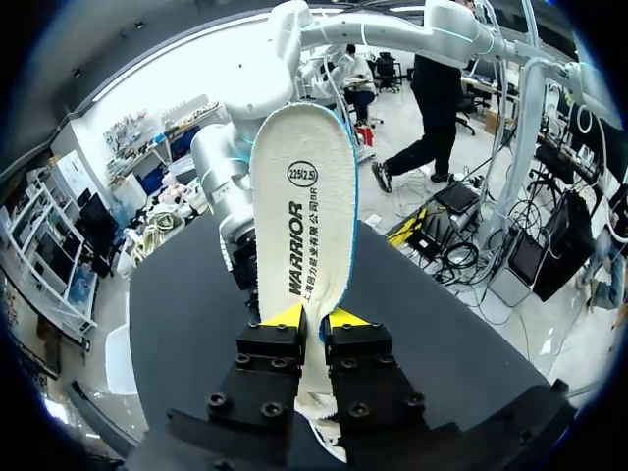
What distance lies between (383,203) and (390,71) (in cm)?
425.0

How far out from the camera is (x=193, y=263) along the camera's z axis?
47.5 centimetres

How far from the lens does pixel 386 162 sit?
63.23 inches

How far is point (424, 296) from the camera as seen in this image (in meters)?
0.303

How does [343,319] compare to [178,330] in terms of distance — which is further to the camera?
[178,330]

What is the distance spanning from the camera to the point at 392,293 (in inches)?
12.73

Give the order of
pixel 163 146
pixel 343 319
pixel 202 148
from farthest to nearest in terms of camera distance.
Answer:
1. pixel 163 146
2. pixel 202 148
3. pixel 343 319

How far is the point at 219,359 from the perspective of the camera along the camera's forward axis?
0.975 feet

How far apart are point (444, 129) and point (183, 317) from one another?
1.751 metres

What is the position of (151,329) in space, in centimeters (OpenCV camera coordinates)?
(-41.6, 25.0, 35.7)

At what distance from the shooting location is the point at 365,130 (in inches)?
76.66

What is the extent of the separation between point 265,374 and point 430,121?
164.6cm

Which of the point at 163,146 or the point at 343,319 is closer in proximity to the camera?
the point at 343,319

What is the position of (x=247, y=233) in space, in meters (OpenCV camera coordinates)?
(-0.101, 0.004, 0.298)

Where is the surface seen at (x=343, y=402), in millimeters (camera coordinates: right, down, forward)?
(9, 52, 46)

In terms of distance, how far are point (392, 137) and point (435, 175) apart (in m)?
0.949

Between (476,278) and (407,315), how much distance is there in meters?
0.916

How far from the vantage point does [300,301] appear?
11.2 centimetres

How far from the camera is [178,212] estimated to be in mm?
1031

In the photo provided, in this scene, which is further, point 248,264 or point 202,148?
point 202,148

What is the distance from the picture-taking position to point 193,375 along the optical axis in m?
0.276

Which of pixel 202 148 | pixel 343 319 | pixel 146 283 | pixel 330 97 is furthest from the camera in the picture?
pixel 330 97

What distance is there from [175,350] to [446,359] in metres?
0.515
